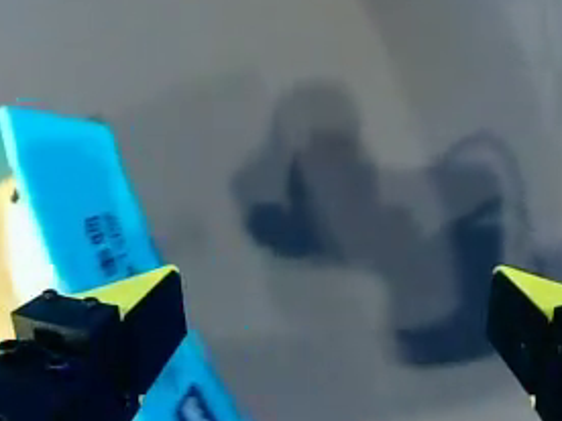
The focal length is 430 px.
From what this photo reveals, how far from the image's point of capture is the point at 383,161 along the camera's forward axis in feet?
1.120

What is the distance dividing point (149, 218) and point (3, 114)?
0.166m

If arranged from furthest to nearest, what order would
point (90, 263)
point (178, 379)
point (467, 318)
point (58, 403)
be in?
1. point (467, 318)
2. point (178, 379)
3. point (90, 263)
4. point (58, 403)

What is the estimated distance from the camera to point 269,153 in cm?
35.0

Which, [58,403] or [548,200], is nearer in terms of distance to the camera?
[58,403]

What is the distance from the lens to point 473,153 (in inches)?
13.10

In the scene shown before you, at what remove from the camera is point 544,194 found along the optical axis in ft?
1.084

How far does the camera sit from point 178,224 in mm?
366

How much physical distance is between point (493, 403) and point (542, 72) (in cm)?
32.4

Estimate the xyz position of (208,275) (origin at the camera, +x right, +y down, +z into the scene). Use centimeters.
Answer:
(-6.3, 5.8, 36.9)

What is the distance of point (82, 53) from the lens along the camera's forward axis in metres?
0.357

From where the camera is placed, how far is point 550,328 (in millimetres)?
73

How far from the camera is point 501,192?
0.335 metres

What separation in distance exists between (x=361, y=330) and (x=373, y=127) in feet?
0.576

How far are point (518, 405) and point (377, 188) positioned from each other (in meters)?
0.275

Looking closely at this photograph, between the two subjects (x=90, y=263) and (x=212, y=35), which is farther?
(x=212, y=35)

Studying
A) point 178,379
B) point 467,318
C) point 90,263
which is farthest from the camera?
point 467,318

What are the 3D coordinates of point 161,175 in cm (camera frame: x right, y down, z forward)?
(-10.3, -2.7, 36.2)

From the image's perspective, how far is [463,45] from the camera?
0.321 m

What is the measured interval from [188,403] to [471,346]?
24.7 centimetres

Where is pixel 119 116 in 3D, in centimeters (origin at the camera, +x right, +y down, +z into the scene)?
(-14.6, -7.7, 36.0)

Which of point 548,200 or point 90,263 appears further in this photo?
point 548,200

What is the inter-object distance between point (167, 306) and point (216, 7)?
1.007ft
